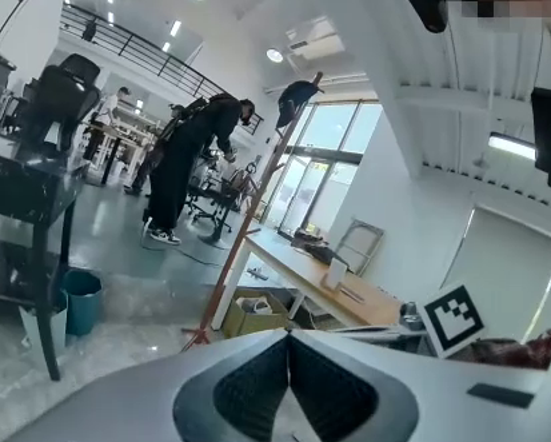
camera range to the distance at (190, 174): 1.7 meters
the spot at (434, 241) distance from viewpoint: 2.9 meters
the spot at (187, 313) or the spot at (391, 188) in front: The spot at (187, 313)
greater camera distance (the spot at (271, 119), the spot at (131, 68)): The spot at (271, 119)
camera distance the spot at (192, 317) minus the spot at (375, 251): -2.2 meters
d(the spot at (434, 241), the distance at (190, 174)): 3.8 meters
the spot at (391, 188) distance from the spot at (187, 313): 3.9 meters
